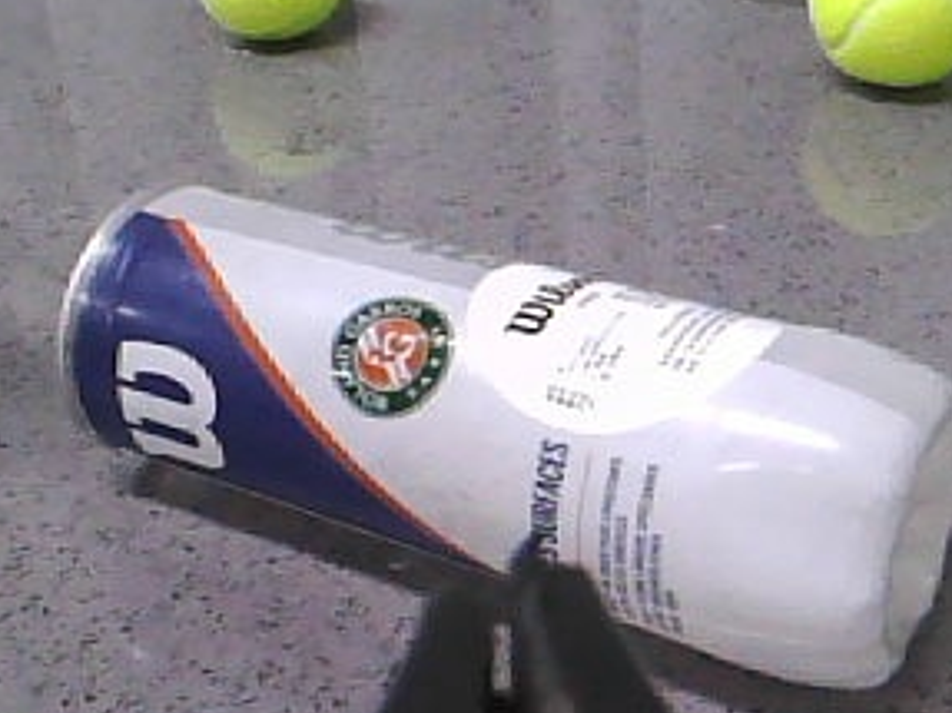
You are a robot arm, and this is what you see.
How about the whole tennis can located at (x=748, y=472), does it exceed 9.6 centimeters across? No
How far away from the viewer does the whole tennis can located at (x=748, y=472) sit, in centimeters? Approximately 33.3 centimeters
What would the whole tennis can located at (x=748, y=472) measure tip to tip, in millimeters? Approximately 217 millimeters
